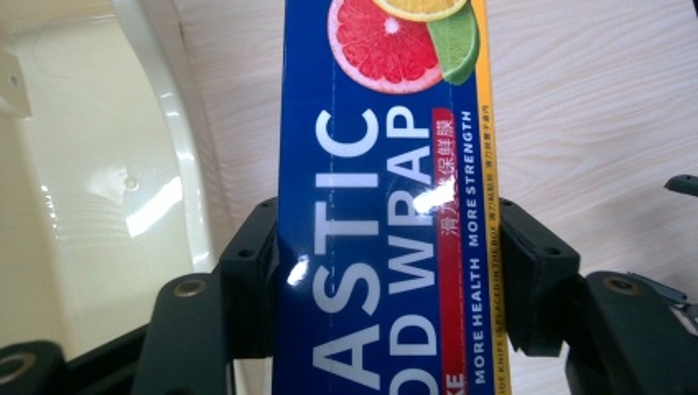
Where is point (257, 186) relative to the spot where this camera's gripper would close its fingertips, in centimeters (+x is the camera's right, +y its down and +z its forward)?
(-9.0, -1.7, 20.0)

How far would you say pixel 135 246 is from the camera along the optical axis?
0.970ft

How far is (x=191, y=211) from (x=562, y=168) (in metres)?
0.353

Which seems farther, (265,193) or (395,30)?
(265,193)

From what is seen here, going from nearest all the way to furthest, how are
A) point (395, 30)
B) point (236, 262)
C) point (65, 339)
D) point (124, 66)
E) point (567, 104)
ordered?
point (236, 262), point (395, 30), point (65, 339), point (124, 66), point (567, 104)

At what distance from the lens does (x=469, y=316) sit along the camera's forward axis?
8.2cm

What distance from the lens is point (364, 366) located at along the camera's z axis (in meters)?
0.079

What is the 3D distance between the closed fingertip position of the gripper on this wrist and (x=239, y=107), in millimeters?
242

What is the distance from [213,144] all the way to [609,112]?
0.401 metres

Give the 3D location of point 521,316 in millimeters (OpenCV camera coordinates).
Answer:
(38, 26, 79)

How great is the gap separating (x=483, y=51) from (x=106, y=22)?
13.14 inches

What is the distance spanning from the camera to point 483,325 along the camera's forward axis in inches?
3.22

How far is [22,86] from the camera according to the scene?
0.284 metres

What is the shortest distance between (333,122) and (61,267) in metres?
0.306

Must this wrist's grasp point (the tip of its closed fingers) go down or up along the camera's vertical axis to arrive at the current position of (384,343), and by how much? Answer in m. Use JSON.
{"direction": "down", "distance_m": 0.025}

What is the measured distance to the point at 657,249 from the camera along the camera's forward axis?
37.8cm

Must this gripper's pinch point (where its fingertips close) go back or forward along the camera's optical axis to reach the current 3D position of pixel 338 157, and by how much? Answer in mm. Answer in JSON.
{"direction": "back", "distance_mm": 26}

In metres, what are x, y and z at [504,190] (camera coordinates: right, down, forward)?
(0.153, -0.008, 0.352)

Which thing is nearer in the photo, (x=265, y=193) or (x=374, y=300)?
(x=374, y=300)

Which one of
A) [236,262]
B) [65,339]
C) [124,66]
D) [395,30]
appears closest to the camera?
[236,262]

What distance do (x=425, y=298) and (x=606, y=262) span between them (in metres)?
0.382

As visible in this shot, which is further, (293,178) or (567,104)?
(567,104)

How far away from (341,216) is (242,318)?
0.031m

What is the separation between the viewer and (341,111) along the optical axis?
8.9cm

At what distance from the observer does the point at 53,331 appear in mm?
266

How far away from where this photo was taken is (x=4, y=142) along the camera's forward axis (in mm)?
267

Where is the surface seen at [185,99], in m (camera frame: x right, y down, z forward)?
(-0.078, -0.047, 0.170)
